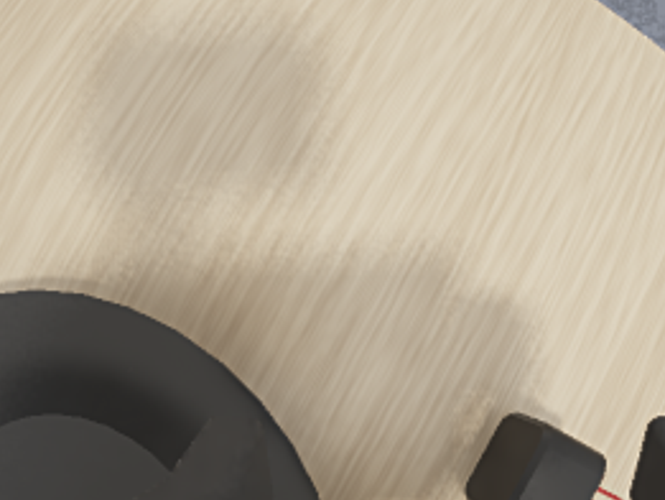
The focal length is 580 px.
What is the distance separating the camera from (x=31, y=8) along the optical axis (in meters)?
0.172

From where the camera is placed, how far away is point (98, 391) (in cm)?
15.2

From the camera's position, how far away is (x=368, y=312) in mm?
169

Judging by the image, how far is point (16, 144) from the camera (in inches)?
6.56

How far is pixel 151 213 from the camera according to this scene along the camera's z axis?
0.168 meters

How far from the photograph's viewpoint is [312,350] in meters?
0.167

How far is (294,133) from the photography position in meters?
0.174

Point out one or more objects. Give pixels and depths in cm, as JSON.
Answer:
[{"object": "plug", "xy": [536, 483], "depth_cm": 13.4}, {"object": "plate", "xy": [52, 457], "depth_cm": 15.2}]

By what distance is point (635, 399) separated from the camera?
173 millimetres
